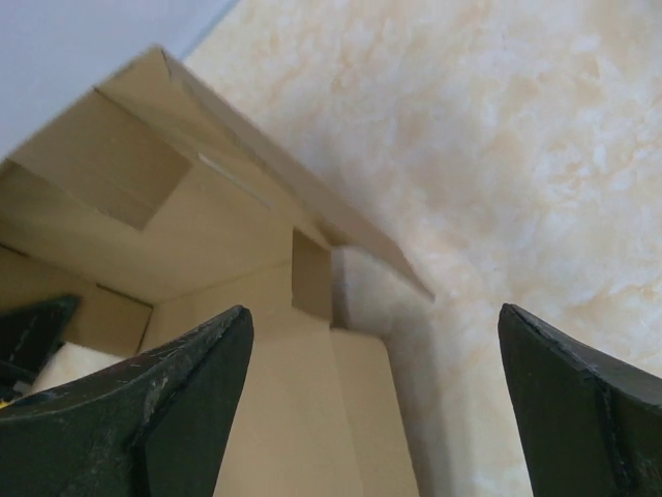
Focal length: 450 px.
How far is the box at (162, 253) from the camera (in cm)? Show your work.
True size ≈ 26.2 cm
Endpoints: (16, 149), (402, 423)
Size in the image = √((402 - 16)² + (423 - 149)²) = 473 px
Depth = focal length · true size / size in the image = 450 · 26.2 / 473 = 24.9 cm
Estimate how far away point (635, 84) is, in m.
0.283
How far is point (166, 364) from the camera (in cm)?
9.1
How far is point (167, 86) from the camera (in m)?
0.213
